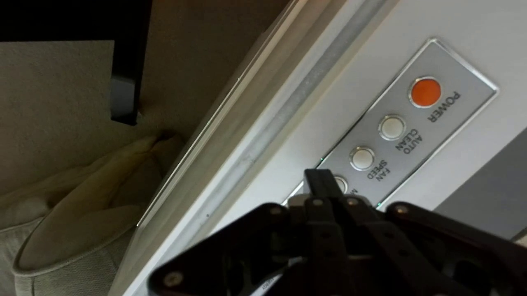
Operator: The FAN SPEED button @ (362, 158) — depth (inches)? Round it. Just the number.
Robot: 7
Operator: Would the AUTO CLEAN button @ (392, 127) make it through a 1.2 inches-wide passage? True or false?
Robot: true
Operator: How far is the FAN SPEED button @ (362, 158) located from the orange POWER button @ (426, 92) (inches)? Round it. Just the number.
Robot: 2
